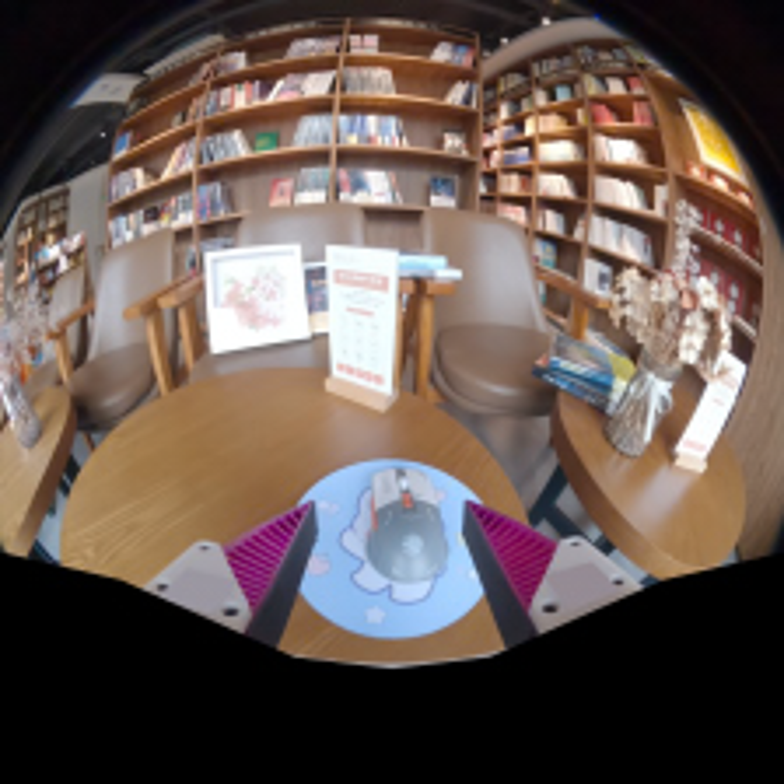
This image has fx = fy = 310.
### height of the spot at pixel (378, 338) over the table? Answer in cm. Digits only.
9.9

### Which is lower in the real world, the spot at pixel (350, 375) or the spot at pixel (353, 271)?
spot at pixel (350, 375)

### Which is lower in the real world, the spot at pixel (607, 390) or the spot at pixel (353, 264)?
spot at pixel (607, 390)

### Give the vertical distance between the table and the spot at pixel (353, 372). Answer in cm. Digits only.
3.6

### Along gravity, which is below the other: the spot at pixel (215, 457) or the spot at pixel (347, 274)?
spot at pixel (215, 457)

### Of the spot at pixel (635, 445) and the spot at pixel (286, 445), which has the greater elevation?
spot at pixel (635, 445)

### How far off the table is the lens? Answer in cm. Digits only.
26.5

